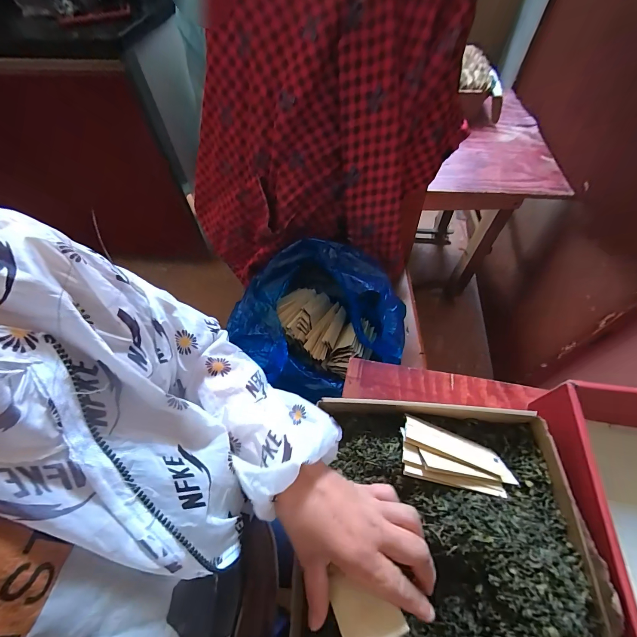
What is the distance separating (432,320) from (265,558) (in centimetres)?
108.4

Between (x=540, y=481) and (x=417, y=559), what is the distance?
0.20 m

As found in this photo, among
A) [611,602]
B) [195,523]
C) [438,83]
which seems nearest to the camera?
[195,523]

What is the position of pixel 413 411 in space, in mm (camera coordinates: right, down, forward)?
(122, 118, 396)

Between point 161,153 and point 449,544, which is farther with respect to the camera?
point 161,153

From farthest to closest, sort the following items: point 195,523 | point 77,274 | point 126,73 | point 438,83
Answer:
point 126,73
point 438,83
point 195,523
point 77,274

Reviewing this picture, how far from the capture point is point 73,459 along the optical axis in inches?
6.67

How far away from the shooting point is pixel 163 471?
8.44 inches

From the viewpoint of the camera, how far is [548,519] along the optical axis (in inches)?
13.17

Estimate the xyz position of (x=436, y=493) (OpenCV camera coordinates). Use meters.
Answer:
(0.126, 0.187, 0.332)

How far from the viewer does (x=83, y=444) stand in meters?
0.18

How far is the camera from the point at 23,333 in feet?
0.55

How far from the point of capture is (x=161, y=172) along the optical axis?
1.11 m

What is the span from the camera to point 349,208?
626mm

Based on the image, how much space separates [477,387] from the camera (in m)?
0.48

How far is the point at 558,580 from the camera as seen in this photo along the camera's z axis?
27.9 cm

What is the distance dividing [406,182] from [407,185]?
0.01 m

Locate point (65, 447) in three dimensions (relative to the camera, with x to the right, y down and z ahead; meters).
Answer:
(-0.137, 0.070, 0.169)

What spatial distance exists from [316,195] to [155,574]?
2.050ft

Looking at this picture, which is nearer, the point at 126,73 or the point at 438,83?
the point at 438,83

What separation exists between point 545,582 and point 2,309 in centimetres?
44.6

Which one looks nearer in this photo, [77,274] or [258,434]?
[77,274]

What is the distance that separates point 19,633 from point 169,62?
1.34 metres
